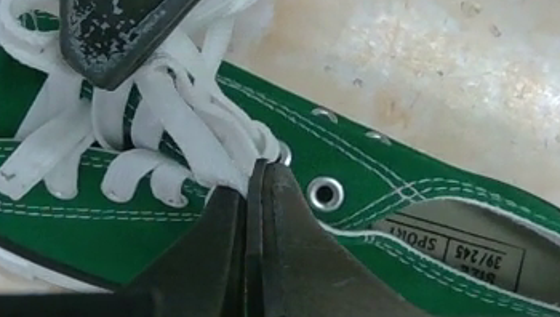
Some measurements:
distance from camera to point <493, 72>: 0.254 meters
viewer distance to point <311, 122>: 0.191 meters
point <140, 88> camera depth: 0.181 meters
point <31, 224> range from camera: 0.207 meters
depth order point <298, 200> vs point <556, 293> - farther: point <556, 293>
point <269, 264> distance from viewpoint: 0.095 meters
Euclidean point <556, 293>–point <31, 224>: 0.165 meters
